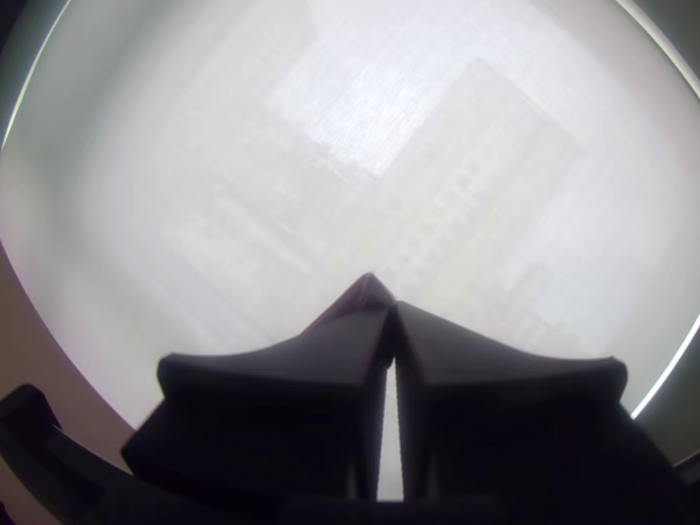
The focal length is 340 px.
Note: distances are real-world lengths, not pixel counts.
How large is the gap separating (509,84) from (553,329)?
423 millimetres

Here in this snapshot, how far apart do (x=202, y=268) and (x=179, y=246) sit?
5.9 cm

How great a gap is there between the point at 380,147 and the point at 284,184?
156mm

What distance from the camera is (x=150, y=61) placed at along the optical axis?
473mm

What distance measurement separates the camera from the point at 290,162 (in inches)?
19.17

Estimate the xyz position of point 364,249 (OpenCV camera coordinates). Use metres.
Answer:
(0.021, -0.020, 0.504)

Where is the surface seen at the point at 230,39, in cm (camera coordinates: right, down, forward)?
(-22.0, -36.9, 45.3)

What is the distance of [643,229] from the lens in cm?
44.1

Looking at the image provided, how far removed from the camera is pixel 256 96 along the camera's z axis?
47.0 centimetres

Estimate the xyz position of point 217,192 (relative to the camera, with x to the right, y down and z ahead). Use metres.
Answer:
(-0.219, -0.107, 0.507)

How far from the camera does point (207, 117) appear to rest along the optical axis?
0.484 metres

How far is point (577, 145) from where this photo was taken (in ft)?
1.403

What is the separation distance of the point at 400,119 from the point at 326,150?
0.392ft

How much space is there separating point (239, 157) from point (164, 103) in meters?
0.199

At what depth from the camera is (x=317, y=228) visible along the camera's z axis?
504 millimetres

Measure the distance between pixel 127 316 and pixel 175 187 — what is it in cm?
29.3

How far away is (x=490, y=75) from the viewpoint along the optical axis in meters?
0.422

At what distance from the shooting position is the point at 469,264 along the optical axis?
0.494 metres
